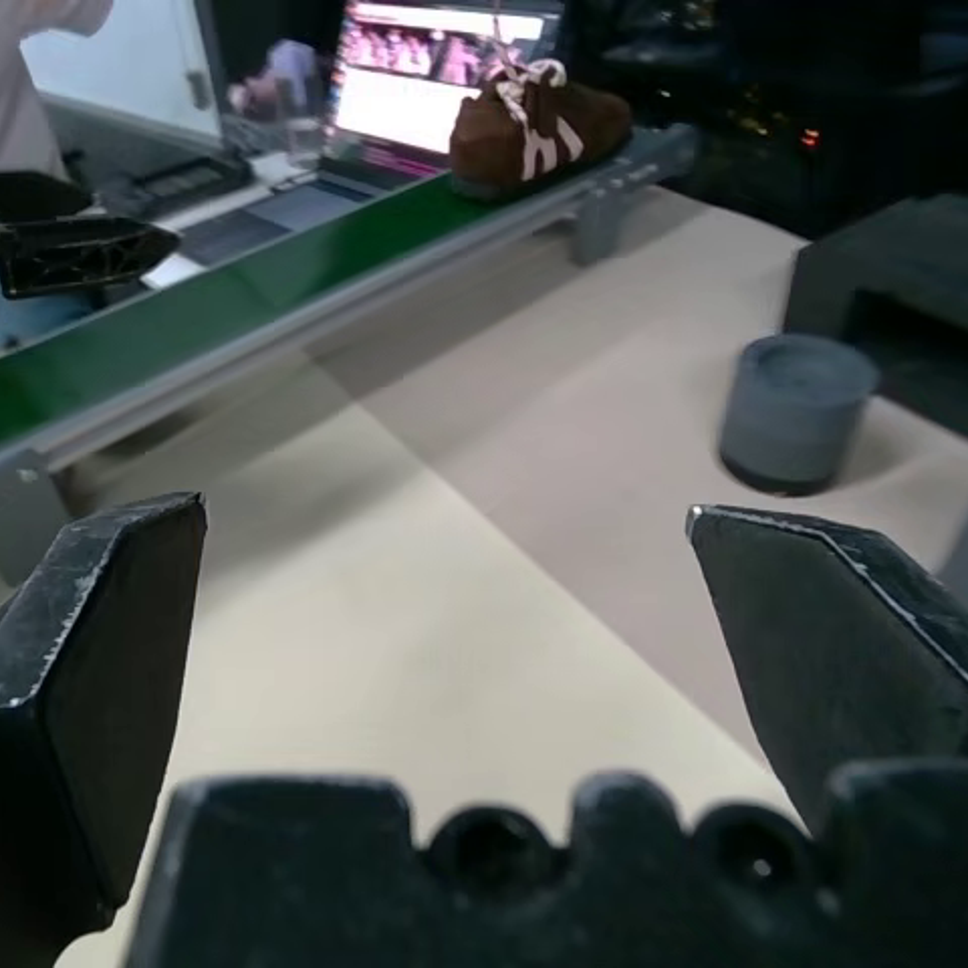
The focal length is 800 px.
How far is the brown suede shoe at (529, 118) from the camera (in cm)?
52.9
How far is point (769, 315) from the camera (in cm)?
53.9
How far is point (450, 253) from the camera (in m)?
0.505
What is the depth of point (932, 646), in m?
0.063
